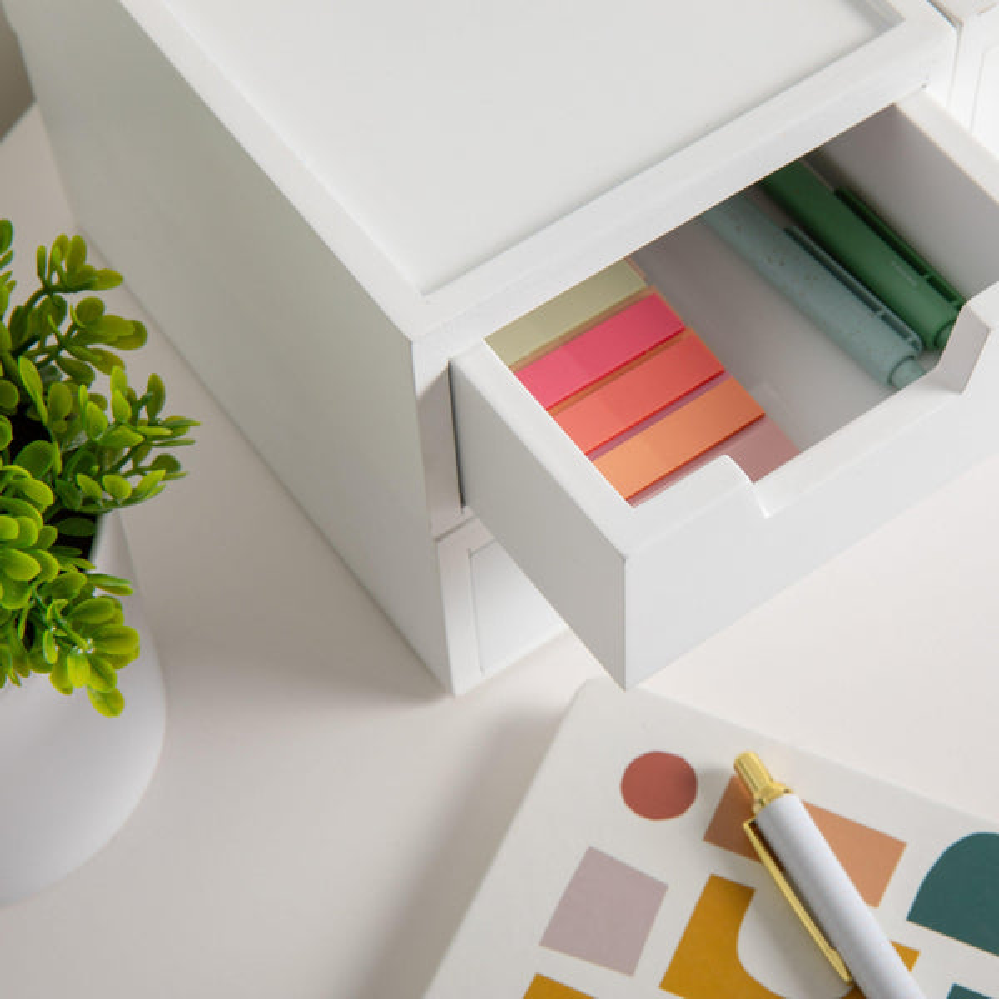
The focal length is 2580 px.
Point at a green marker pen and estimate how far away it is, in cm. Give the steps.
Position in the image: (863, 252)
Opposite edges: (776, 172), (949, 333)
Apparent size = sqrt((949 - 776)**2 + (333 - 172)**2) = 236 px
True size ~ 6.2 cm
Distance = focal length * true size / apparent size = 2580 * 6.2 / 236 = 67.8 cm
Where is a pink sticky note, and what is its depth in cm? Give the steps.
Position in the image: (600, 350)
Opposite edges: (530, 390), (671, 310)
Apparent size = sqrt((671 - 530)**2 + (390 - 310)**2) = 162 px
True size ~ 4.3 cm
Distance = focal length * true size / apparent size = 2580 * 4.3 / 162 = 68.5 cm
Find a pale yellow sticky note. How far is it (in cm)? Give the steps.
Position in the image: (566, 313)
Opposite edges: (498, 353), (638, 273)
Apparent size = sqrt((638 - 498)**2 + (353 - 273)**2) = 161 px
True size ~ 4.3 cm
Distance = focal length * true size / apparent size = 2580 * 4.3 / 161 = 68.9 cm
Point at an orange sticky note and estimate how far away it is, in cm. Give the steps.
Position in the image: (678, 437)
Opposite edges: (606, 478), (750, 395)
Apparent size = sqrt((750 - 606)**2 + (478 - 395)**2) = 166 px
True size ~ 4.4 cm
Distance = focal length * true size / apparent size = 2580 * 4.4 / 166 = 68.4 cm
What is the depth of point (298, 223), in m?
0.618
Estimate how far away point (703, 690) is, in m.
0.733
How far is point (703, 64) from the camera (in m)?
0.631
